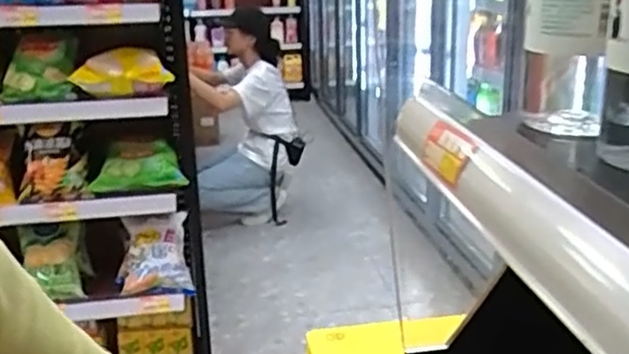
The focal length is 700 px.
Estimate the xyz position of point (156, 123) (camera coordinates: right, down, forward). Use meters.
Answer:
(-0.372, -0.126, 1.654)

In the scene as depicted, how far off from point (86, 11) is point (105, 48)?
11.0cm

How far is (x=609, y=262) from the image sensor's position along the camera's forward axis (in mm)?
237

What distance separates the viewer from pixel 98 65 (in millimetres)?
1503

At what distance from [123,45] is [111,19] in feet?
0.261

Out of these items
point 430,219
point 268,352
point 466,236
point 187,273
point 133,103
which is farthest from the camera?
point 430,219

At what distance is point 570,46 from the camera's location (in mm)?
401

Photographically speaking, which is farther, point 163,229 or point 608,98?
point 163,229

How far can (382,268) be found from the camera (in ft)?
8.770

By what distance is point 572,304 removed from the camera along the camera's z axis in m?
0.244

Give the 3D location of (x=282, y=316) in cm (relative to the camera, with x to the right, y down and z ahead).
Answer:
(-11.2, 48.2, 243.3)

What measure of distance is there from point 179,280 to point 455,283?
1376mm

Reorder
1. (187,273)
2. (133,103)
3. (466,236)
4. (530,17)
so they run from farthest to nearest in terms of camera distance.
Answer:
(466,236) → (187,273) → (133,103) → (530,17)

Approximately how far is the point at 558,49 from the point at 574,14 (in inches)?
0.92

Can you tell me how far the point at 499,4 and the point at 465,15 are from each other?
0.274 metres

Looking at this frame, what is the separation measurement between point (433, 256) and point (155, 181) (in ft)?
4.958

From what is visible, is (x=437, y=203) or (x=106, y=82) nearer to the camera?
(x=106, y=82)

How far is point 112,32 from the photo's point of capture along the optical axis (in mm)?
1543

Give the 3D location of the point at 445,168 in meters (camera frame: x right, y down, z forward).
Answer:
(0.067, -0.004, 0.363)

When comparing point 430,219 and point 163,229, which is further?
point 430,219

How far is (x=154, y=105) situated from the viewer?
1.495 meters

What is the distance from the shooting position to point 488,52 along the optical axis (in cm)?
270.8

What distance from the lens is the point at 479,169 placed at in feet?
1.085
